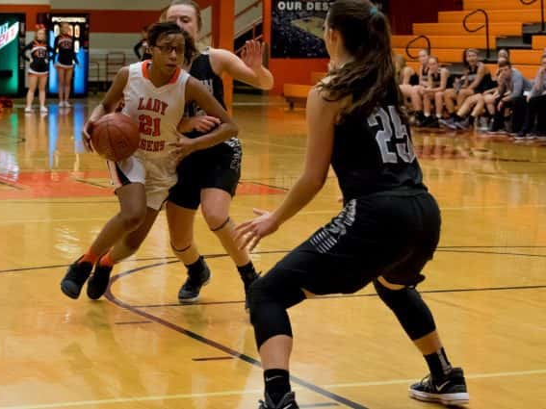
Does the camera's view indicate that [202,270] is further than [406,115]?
Yes

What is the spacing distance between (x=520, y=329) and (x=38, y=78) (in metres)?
20.2

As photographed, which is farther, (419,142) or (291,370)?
(419,142)

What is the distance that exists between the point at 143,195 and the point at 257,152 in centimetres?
1038

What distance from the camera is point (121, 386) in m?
5.09

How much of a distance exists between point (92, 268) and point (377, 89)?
111 inches

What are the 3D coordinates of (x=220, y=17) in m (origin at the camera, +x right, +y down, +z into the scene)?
(-1.14, -4.03, 26.35)

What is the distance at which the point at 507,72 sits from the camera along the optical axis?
20.0 m

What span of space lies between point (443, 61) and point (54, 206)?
1592cm

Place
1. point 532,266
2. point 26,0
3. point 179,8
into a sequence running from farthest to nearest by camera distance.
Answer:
point 26,0, point 532,266, point 179,8

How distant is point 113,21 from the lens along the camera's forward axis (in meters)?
33.8

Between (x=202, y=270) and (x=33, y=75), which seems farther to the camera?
(x=33, y=75)

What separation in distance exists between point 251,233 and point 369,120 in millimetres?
595

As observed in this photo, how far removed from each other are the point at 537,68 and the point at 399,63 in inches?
124

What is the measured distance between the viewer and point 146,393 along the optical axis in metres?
4.99

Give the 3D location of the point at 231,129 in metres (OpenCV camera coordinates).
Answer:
(-0.22, -0.40, 6.43)

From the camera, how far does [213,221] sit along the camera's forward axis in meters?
6.47

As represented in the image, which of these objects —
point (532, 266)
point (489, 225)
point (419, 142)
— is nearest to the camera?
point (532, 266)

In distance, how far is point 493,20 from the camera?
25949mm

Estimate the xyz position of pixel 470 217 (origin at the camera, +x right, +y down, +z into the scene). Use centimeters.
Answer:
(171, 11, 1057)

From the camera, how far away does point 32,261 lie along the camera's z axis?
8132 mm

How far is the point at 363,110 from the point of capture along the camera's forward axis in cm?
443

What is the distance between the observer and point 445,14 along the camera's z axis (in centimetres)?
2781
